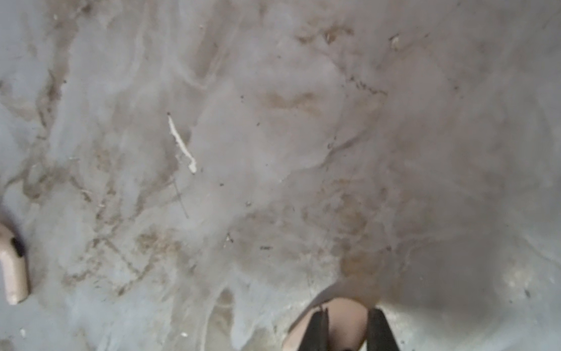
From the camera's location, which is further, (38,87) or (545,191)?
(38,87)

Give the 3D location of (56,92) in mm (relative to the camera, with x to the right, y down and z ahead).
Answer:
(-75, -28, 133)

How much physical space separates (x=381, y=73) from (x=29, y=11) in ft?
0.396

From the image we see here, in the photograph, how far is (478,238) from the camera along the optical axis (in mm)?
89

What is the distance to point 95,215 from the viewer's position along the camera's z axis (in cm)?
14.0

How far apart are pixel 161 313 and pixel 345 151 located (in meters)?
0.090

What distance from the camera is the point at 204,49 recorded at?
0.350 ft

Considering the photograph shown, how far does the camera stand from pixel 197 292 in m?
0.131

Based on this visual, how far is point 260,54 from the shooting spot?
0.100m

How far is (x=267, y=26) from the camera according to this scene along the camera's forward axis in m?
0.097

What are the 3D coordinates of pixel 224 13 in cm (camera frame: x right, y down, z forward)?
(-1.6, -4.5, 10.1)

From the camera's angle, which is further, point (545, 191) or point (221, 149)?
point (221, 149)

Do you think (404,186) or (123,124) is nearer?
(404,186)

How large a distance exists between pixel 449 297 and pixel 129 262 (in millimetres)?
111

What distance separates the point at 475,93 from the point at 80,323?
164mm

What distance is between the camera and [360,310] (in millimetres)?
106

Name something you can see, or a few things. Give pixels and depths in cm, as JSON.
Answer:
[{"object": "pink earbud", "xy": [345, 328], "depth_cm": 10.2}]

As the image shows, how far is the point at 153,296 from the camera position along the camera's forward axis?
13.9 cm
